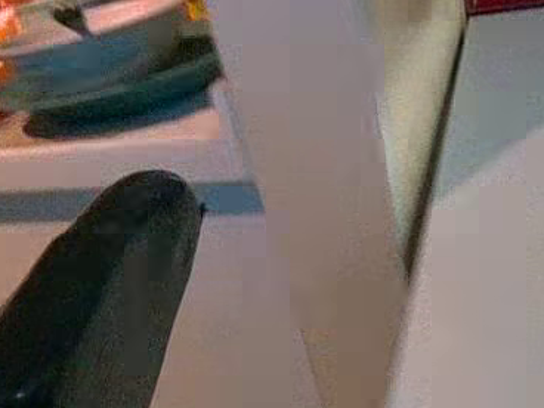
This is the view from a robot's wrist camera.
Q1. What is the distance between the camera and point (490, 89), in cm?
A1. 53.1cm

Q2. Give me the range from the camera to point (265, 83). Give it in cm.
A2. 34.9cm

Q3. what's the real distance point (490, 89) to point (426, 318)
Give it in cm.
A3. 31.1cm

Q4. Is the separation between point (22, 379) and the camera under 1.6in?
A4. no

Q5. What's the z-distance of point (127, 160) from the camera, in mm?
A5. 432mm

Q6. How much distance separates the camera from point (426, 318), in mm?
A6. 297mm

